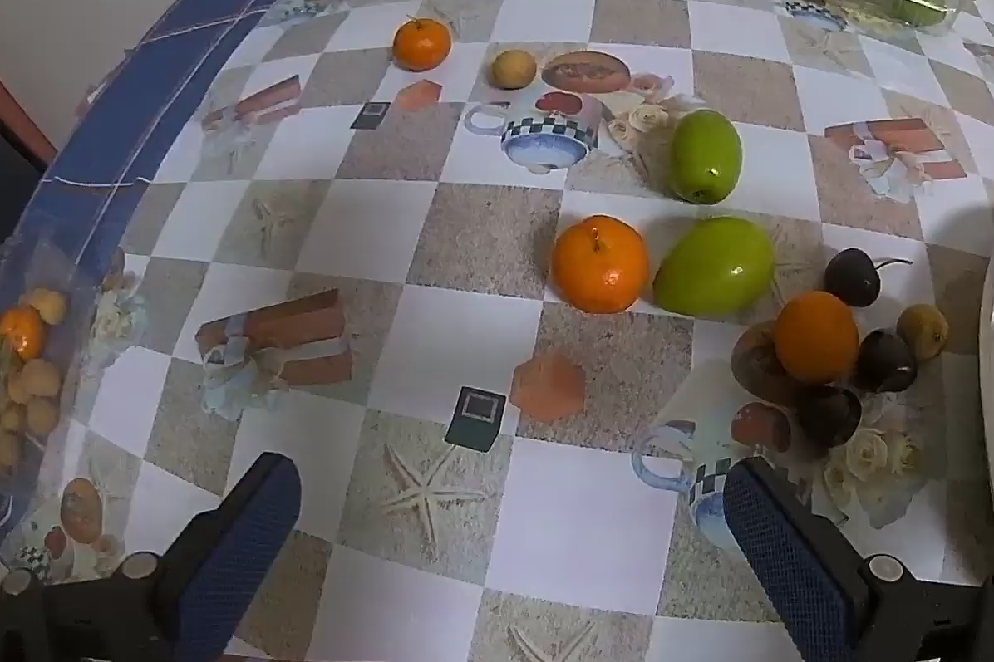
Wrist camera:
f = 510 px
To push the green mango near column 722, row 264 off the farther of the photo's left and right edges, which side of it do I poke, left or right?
right
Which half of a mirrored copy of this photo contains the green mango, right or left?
left
